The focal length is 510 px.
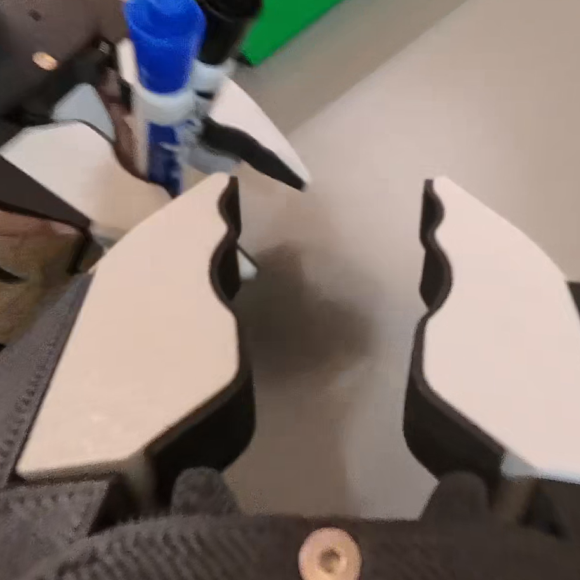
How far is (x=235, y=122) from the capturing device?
7.76 inches

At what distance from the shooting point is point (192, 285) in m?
0.093

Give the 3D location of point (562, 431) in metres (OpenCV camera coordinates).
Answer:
(0.037, 0.018, 0.068)

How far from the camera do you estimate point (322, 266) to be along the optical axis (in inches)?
9.84

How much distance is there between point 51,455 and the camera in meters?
0.070

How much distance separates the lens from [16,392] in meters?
0.078

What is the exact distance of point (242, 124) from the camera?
198 millimetres

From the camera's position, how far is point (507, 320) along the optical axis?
84mm

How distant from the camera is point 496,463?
6.8cm

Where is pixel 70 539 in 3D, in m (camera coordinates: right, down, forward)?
(-0.023, 0.026, 0.063)

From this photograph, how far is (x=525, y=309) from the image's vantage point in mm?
85

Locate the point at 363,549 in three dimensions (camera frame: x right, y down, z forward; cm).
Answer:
(0.8, 2.5, 5.6)
